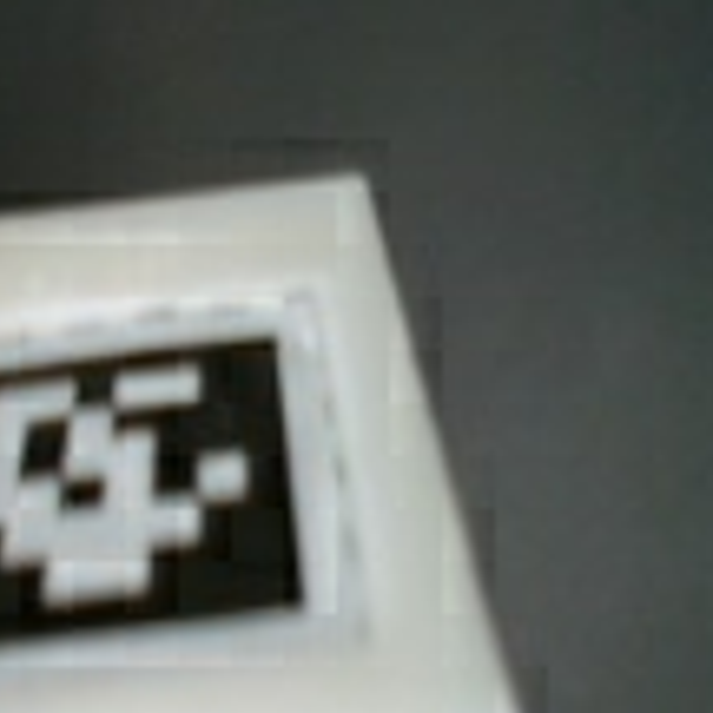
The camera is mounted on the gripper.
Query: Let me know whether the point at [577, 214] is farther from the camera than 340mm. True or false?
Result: False.
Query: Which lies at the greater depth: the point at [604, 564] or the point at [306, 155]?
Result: The point at [604, 564].
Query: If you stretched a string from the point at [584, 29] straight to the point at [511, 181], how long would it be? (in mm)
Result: 16mm.
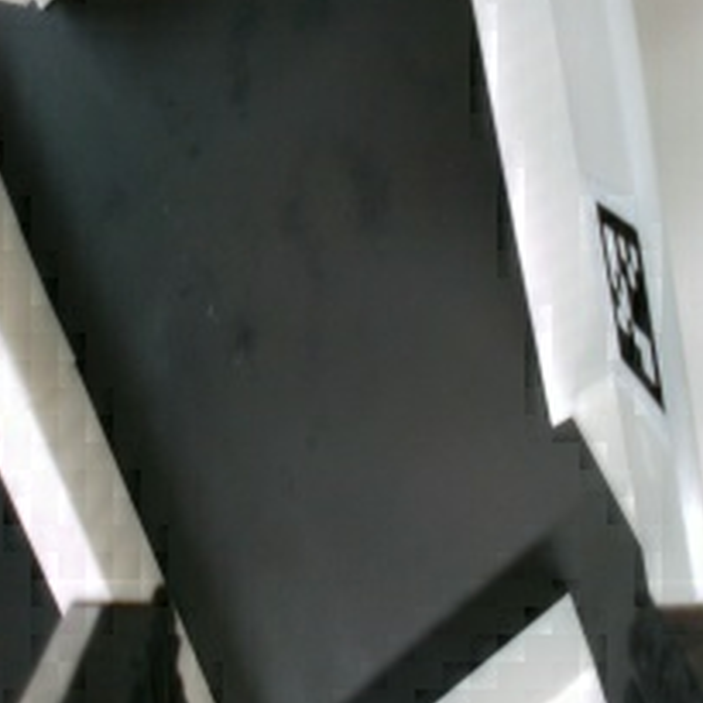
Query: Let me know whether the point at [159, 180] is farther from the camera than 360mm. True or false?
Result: False.
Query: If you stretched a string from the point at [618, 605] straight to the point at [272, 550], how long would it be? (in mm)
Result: 149mm.
